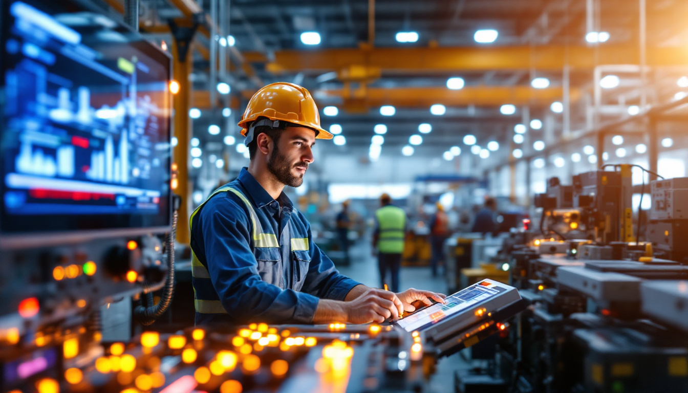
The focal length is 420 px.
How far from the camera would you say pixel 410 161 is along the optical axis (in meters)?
24.8

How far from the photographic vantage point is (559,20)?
8.43 m

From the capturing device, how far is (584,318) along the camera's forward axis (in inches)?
69.2

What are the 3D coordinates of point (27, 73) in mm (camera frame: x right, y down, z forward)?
(-645, -250, 859)

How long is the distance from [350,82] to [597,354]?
26.0 ft

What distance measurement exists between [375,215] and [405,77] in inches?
231

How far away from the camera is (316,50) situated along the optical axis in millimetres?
8305

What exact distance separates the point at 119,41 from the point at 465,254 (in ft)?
22.9

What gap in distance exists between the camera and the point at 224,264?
4.77ft

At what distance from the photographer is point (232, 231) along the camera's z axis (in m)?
1.55

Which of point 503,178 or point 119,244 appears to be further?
point 503,178

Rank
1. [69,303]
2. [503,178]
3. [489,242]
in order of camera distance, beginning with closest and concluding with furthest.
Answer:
[69,303], [489,242], [503,178]

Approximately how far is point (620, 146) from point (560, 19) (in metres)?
10.6

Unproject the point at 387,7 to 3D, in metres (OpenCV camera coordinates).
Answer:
(0.84, -3.63, 8.08)

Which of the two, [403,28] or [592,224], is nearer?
[592,224]

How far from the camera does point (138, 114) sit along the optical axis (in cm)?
125

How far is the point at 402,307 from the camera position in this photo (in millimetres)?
1522

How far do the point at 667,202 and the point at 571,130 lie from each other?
14.2m

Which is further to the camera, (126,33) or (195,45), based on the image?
(195,45)

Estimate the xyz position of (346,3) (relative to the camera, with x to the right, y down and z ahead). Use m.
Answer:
(0.04, -3.55, 7.74)

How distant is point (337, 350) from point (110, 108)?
862 mm

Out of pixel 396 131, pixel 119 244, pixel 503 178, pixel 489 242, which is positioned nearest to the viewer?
pixel 119 244

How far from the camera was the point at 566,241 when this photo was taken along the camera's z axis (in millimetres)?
3432
